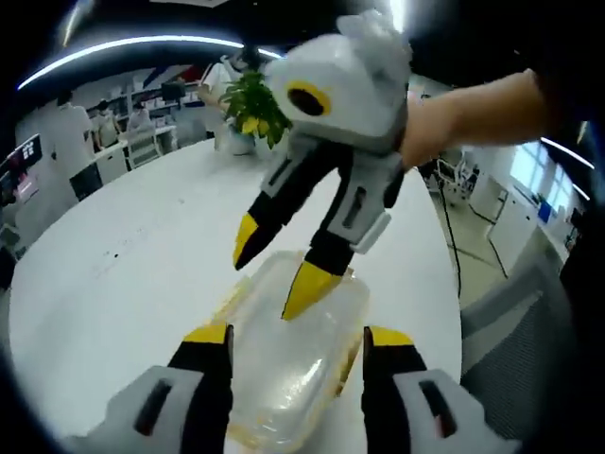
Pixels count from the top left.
depth to the point at (302, 220) (centimeters): 38.8
closer one (the point at (191, 201), the point at (181, 86)): point at (191, 201)
camera range to the point at (464, 285) (centimeters): 138.9
farther from lens, the point at (155, 199) or the point at (446, 323): point at (155, 199)
the point at (399, 326) distance to camera (centimeters): 21.6
